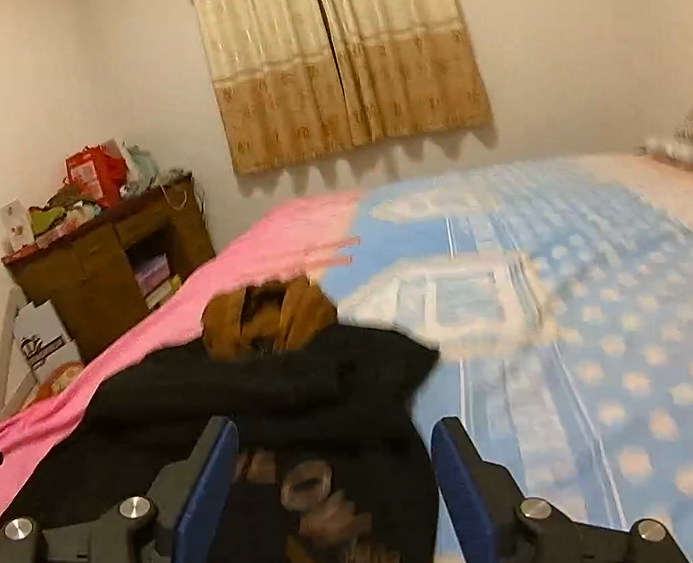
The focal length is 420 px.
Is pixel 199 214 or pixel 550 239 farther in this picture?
pixel 199 214

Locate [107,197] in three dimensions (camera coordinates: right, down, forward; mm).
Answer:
(-1332, -498, 2044)

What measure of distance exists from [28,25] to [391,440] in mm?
2929

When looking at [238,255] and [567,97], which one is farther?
[567,97]

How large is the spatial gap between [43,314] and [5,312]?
24.2 cm

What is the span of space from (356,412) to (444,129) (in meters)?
1.944

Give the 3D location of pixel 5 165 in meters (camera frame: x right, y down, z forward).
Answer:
(-1.762, -0.659, 1.586)

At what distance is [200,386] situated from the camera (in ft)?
1.488

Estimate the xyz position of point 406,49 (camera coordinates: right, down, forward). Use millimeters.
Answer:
(308, -1176, 1867)

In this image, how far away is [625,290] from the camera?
1.637 ft

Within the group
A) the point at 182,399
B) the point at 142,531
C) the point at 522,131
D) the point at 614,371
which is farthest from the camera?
the point at 522,131

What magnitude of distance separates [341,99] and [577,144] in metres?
1.267

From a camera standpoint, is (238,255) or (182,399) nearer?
(182,399)

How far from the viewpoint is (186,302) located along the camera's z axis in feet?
2.785

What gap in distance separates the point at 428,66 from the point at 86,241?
1.814 metres

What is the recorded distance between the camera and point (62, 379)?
1.555 meters

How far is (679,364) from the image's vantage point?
340 mm

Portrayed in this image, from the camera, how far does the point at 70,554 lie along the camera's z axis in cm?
5.8

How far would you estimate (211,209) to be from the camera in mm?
2509

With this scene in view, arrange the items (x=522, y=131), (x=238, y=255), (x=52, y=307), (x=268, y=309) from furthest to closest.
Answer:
1. (x=522, y=131)
2. (x=52, y=307)
3. (x=238, y=255)
4. (x=268, y=309)

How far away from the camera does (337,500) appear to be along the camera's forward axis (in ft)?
1.029

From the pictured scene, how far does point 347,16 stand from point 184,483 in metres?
2.251

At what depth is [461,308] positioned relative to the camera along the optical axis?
577 millimetres
